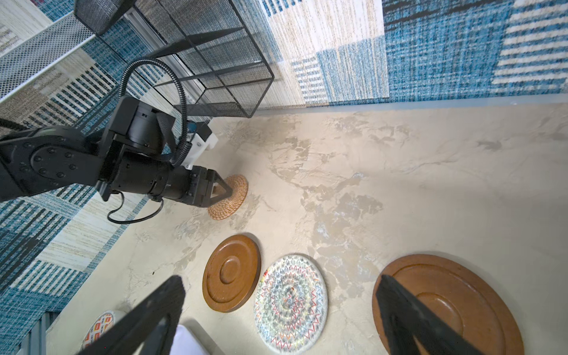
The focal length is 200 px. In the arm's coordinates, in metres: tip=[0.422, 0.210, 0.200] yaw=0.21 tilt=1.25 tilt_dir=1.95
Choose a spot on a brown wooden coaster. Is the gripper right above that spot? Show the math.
Brown wooden coaster: at (231, 272)
Where the gripper would land: (358, 338)
Error right in the image: about -0.182 m
Error up in the image: about 0.087 m
Image right, in the arm's axes = (cos(yaw), sin(yaw)) = (cos(0.21), sin(0.21)) = (0.978, 0.208)
Image up, in the arm's axes = (-sin(yaw), cos(yaw)) = (-0.208, 0.978)
Move = error right * image right + error up * image up = -0.182 * (0.978, 0.208) + 0.087 * (-0.208, 0.978) = (-0.196, 0.047) m
Goal = tip + move = (0.422, 0.210) + (-0.196, 0.047) = (0.226, 0.257) m
Length of the move = sqrt((-0.196)^2 + 0.047^2) = 0.202 m
Lined up (within 0.02 m)? 0.202 >= 0.02, so no
